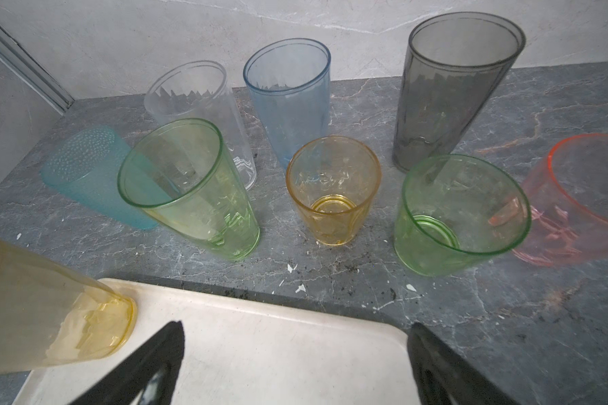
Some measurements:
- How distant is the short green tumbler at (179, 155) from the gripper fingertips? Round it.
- Around 18 centimeters, I'd say.
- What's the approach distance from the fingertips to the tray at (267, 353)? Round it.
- 7 centimeters ahead.
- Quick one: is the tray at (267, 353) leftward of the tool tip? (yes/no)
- Yes
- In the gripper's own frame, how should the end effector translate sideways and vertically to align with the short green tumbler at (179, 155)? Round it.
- It's 11 centimeters to the left and 3 centimeters up.
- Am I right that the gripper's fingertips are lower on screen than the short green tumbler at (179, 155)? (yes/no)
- Yes.
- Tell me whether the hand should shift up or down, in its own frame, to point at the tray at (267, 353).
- For pointing at the tray at (267, 353), the required vertical shift in the gripper's own frame is down.
